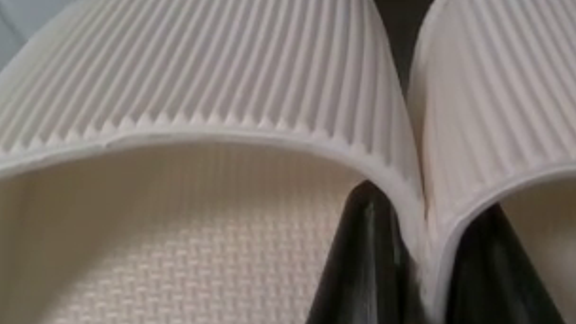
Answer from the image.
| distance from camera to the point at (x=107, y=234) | 14.4 cm |
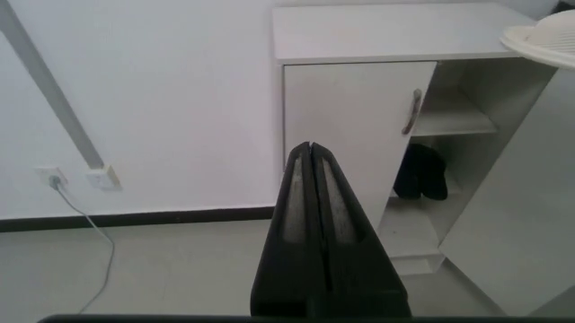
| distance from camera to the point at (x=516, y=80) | 67.2 cm |
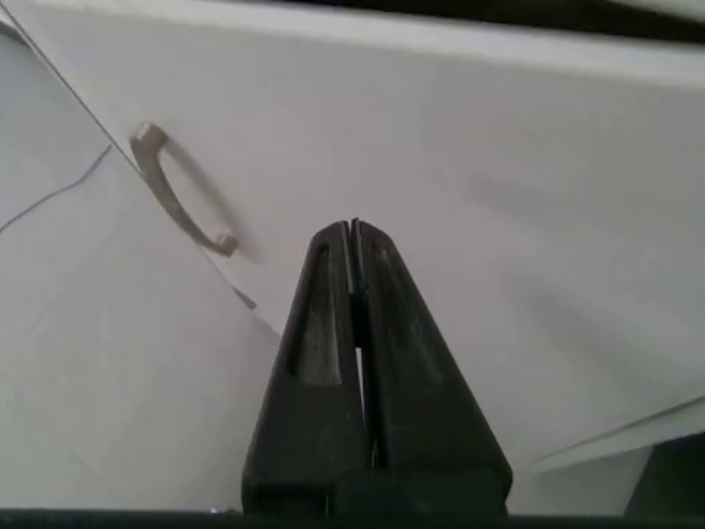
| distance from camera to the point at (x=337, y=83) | 18.5 cm |
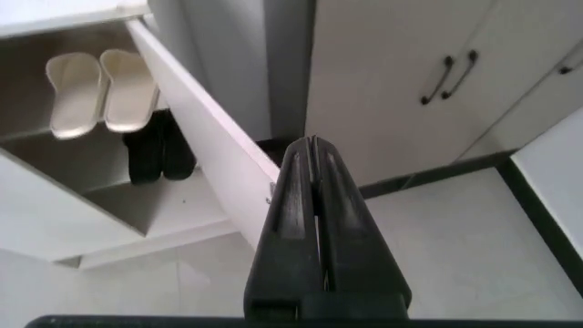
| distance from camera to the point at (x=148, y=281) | 99.3 cm |
